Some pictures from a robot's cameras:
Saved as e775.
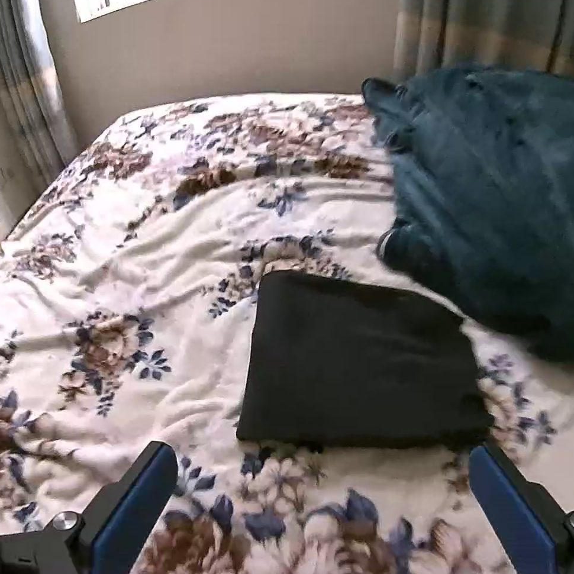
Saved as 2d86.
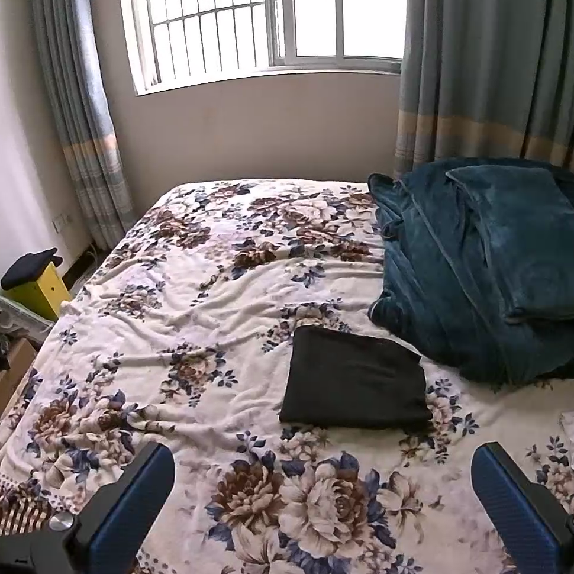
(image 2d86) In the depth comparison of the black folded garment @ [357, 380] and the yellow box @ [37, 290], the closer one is the black folded garment.
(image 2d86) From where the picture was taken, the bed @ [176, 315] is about 91.7 cm away.
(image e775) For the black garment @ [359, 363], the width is 29.3 cm.
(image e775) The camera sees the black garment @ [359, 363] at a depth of 43.9 cm.
